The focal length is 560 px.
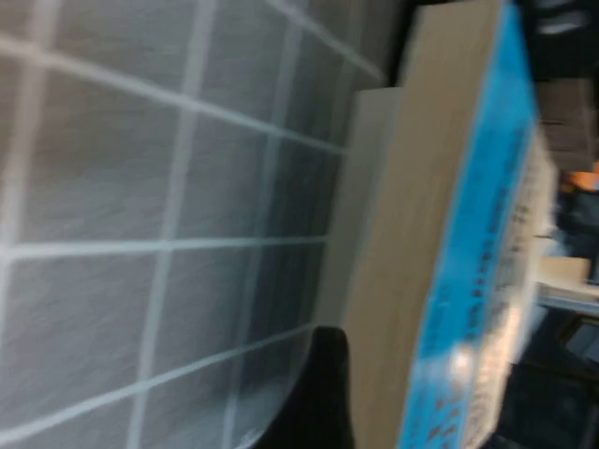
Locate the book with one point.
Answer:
(440, 243)

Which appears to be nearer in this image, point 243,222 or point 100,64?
point 100,64

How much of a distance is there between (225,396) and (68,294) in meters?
0.085

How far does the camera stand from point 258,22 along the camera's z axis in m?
0.196

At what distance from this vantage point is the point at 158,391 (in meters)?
0.176

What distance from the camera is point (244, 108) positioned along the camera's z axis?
7.68 inches

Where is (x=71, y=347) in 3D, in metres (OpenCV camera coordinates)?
(-0.057, 0.029, 0.145)

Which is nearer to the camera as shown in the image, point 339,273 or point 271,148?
point 271,148

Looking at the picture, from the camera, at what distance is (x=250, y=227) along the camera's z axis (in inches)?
8.15

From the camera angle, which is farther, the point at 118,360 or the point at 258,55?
the point at 258,55

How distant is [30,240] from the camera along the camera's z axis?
0.429 ft

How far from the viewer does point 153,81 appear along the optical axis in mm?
158

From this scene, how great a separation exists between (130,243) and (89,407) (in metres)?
0.045

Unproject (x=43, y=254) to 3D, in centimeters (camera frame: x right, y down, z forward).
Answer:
(-6.0, 0.5, 13.4)

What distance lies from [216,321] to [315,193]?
3.11 inches

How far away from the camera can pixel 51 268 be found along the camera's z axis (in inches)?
5.38

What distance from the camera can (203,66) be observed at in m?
0.174
